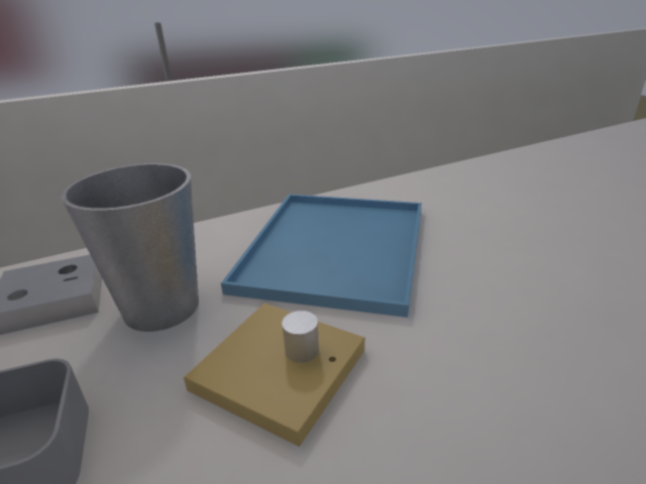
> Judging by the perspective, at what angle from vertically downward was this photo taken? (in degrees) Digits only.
60
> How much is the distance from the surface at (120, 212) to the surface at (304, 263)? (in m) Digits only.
0.186
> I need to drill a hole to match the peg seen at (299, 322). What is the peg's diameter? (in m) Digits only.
0.024
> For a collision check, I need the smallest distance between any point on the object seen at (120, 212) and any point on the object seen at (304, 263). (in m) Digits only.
0.019
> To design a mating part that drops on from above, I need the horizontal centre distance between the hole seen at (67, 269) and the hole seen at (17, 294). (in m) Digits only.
0.044
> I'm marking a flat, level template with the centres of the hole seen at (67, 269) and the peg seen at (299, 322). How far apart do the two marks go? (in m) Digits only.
0.241
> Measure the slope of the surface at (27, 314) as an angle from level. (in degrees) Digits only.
90
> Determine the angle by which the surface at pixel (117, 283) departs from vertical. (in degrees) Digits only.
7
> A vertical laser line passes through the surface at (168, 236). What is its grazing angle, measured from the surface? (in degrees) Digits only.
7
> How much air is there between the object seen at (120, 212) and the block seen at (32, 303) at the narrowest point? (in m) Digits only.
0.020
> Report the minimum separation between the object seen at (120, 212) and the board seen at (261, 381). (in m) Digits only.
0.053
